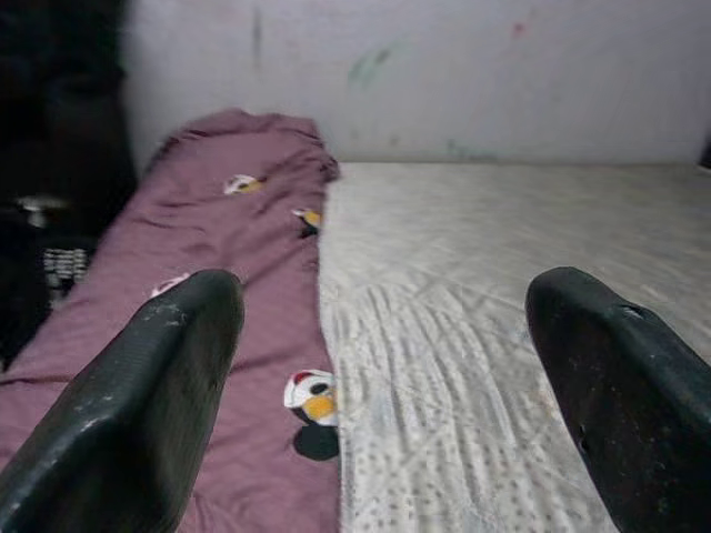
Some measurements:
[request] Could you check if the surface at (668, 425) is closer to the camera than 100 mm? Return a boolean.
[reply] True
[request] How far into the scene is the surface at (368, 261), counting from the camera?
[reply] 863 mm
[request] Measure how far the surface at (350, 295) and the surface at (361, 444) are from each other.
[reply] 292 mm
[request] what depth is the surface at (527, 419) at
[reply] 558 mm
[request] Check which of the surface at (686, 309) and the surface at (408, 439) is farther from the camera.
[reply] The surface at (686, 309)
